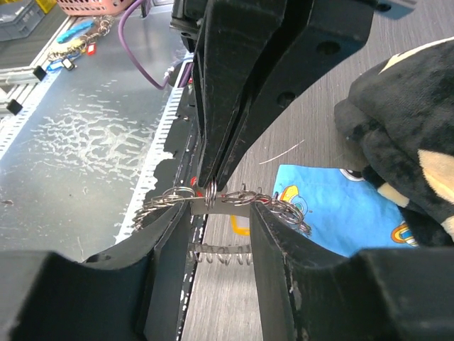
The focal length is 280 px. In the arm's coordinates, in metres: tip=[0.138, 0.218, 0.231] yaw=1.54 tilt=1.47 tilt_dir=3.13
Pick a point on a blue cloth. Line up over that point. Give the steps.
Blue cloth: pixel (349, 217)
Where the gripper would land: (253, 291)
Error right in the image: about 0.127 m
Error up in the image: about 0.082 m
Image right, in the arm's axes = (cos(yaw), sin(yaw)) = (cos(1.54), sin(1.54)) = (0.031, 1.000)
Image up, in the arm's axes = (-sin(yaw), cos(yaw)) = (-1.000, 0.031)
Move = error right * image right + error up * image up = 0.127 * (0.031, 1.000) + 0.082 * (-1.000, 0.031) = (-0.078, 0.130) m
Target = tip + move = (0.138, 0.218) + (-0.078, 0.130) = (0.060, 0.348) m
Distance to move = sqrt((-0.078)^2 + 0.130^2) = 0.152 m
Lined up to begin with (within 0.02 m)? 0.152 >= 0.02, so no
